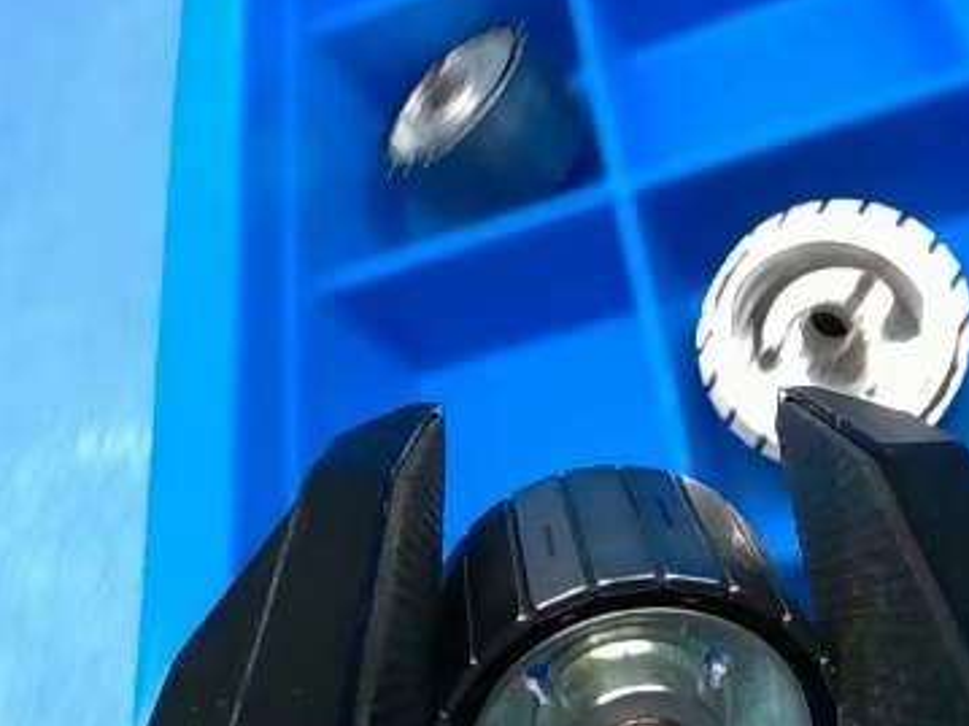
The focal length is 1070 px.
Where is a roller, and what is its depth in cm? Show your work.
Pixel: (641, 724)
Opposite edges: (438, 693), (829, 693)
Size in the image = 829 − 438 = 391 px
Actual size ≈ 3.2 cm
Depth = focal length × actual size ÷ size in the image = 1070 × 3.2 ÷ 391 = 8.8 cm
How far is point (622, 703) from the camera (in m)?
0.09
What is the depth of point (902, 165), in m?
0.16
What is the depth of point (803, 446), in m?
0.10
